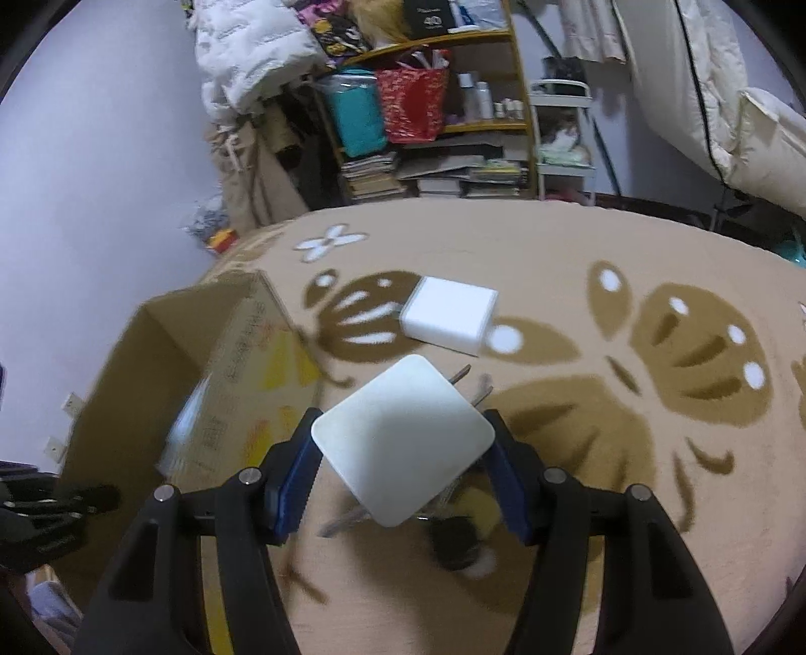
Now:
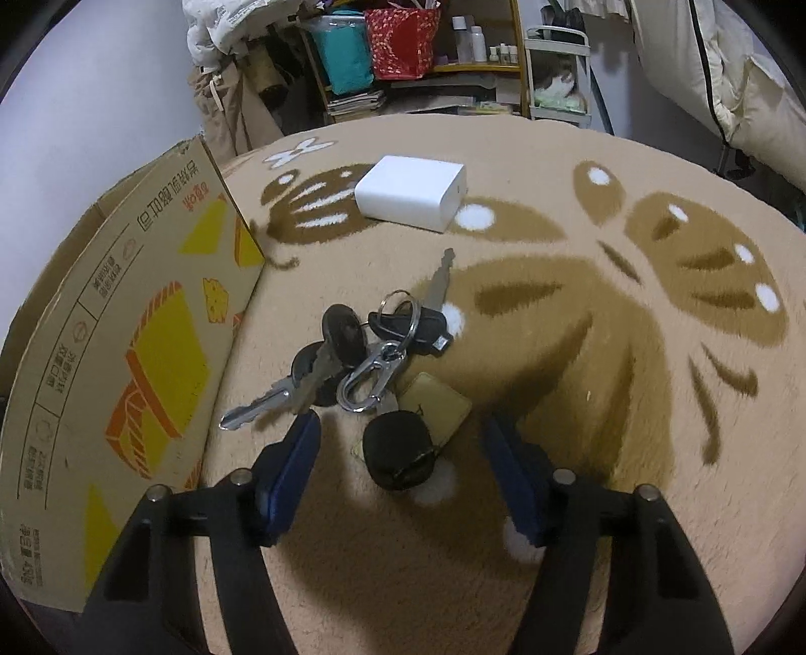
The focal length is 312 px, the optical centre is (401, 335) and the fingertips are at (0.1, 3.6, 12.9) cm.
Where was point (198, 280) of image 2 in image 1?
[277, 411]
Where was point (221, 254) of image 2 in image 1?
[289, 381]
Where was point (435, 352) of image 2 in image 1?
[478, 464]
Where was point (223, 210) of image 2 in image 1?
[285, 340]
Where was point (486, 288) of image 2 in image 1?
[515, 413]
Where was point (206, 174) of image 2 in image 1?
[270, 312]
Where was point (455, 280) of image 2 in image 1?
[490, 405]
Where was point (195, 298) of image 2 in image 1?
[276, 428]
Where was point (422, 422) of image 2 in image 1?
[470, 522]
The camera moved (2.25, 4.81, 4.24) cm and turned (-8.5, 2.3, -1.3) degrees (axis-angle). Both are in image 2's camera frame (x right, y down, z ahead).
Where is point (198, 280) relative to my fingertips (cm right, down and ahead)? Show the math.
Same point in image 1: (277, 411)
Lens distortion: too large to triangulate
Depth ~ 13.8 cm
Right of the camera ~ -10.8 cm
Down from the camera ~ -2.9 cm
Offset = (right, down, depth) - fingertips = (-10.8, -2.9, 13.8) - (0.1, 3.6, 12.9) = (-10.9, -6.5, 0.9) cm
Between the fingers? no
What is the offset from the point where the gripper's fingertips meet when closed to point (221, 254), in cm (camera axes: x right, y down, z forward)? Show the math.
Same point in image 1: (289, 381)
Lens distortion: too large to triangulate
Depth ~ 15.9 cm
Right of the camera ~ -10.7 cm
Down from the camera ~ -4.8 cm
Offset = (right, down, depth) - fingertips = (-10.7, -4.8, 15.9) - (0.1, 3.6, 12.9) = (-10.8, -8.4, 3.0) cm
Between the fingers? no
